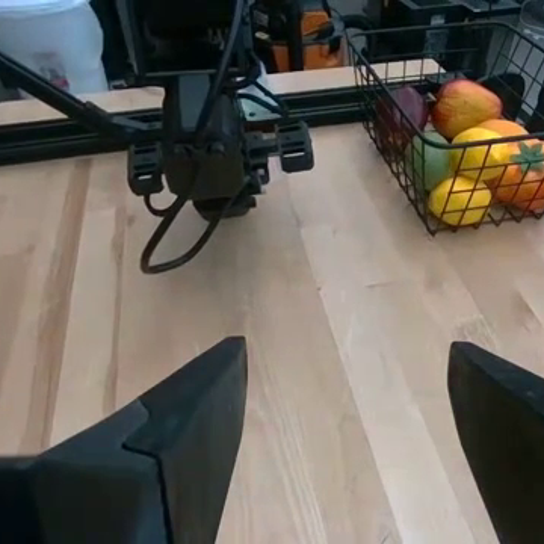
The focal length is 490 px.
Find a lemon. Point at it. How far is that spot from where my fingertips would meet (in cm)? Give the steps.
Where the fingertips would meet: at (353, 358), depth ≈ 10.9 cm
Lemon: at (460, 198), depth ≈ 50.6 cm
Forward = object depth − fingertip depth = 50.6 − 10.9 = 39.7 cm
Right of the fingertips ≈ 14.9 cm
Down from the fingertips ≈ -9.8 cm
Straight-line distance = √(forward² + right² + down²) = √(39.7² + 14.9² + (-9.8)²) = 43.5 cm
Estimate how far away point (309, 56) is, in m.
2.074
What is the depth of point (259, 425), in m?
0.376
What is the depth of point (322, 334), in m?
0.437
